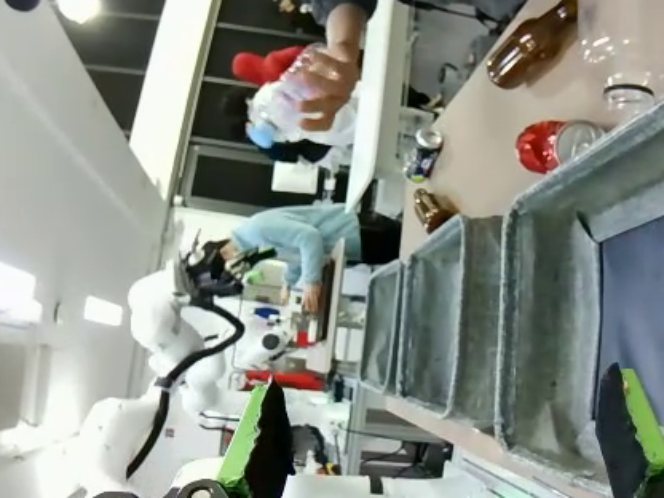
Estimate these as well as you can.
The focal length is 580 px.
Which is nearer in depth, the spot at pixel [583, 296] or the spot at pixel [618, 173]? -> The spot at pixel [618, 173].
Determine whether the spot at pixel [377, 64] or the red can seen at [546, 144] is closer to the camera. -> The red can seen at [546, 144].
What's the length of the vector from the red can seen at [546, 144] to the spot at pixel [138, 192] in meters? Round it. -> ~5.2m.
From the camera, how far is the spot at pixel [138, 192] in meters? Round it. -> ~5.3m.
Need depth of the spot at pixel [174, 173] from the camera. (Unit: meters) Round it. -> ~5.7m.
